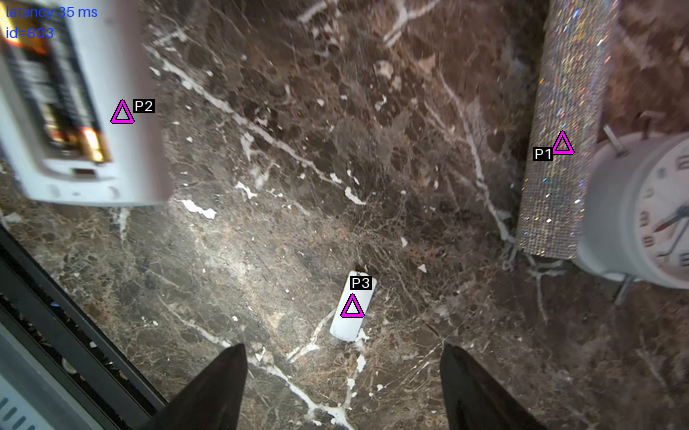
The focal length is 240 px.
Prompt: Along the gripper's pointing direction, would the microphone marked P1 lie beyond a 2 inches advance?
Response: Yes.

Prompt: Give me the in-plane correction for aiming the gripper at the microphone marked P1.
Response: Adjust 6.4 inches right and 2.3 inches up.

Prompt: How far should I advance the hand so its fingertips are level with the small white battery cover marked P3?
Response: Looks like 3.8 inches.

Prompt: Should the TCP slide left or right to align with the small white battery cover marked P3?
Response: It's right for the small white battery cover marked P3.

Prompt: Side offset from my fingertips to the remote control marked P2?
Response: About 3.2 inches left, I think.

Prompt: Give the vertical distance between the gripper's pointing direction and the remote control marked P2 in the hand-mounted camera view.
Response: Estimate: 3.2 inches up.

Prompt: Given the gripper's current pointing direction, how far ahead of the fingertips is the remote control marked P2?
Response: 1.5 inches in the pointing direction.

